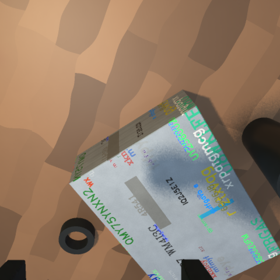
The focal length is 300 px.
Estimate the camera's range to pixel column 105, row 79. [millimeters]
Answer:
roughly 350 mm
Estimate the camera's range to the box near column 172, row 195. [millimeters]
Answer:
roughly 337 mm
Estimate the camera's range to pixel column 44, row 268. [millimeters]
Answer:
roughly 457 mm
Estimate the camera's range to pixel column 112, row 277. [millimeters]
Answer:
roughly 473 mm
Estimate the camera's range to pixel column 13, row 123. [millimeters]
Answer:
roughly 363 mm
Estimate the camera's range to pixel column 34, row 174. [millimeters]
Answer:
roughly 392 mm
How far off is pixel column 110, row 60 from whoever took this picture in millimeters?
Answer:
roughly 343 mm
